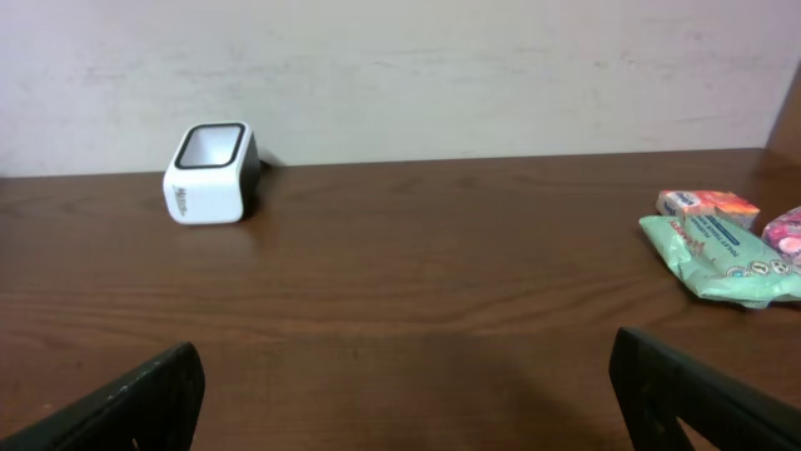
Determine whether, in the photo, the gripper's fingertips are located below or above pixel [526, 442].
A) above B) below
A
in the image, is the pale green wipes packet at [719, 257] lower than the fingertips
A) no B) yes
A
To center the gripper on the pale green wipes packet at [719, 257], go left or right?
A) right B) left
A
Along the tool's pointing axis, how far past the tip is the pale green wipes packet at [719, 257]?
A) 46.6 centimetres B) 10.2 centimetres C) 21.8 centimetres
C
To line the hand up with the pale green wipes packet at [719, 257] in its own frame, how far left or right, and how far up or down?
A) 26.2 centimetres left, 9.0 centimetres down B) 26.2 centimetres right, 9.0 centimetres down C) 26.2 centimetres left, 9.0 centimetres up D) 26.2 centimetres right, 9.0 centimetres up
B
